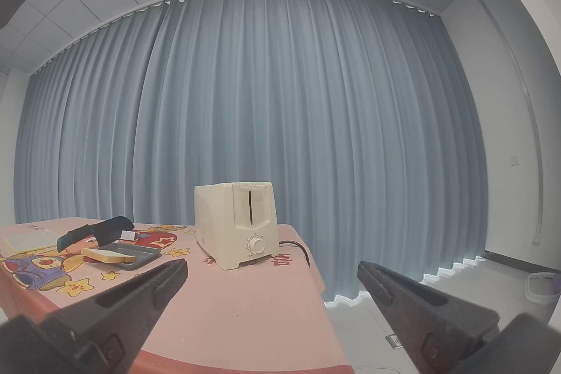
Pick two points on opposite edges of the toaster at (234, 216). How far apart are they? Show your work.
True size: about 15.4 cm
Edge pixels: (231, 182), (240, 264)
Size in pixels = sqrt((240 - 231)^2 + (264 - 182)^2) = 82 px
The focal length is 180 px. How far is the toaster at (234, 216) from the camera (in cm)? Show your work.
Depth = focal length * true size / size in pixels = 180 * 15.4 / 82 = 33.8 cm
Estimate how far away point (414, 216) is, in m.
1.169
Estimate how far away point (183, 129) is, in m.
1.174
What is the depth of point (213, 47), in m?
1.258
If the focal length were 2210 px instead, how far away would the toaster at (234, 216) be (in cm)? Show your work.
Depth = focal length * true size / size in pixels = 2210 * 15.4 / 82 = 415.0 cm
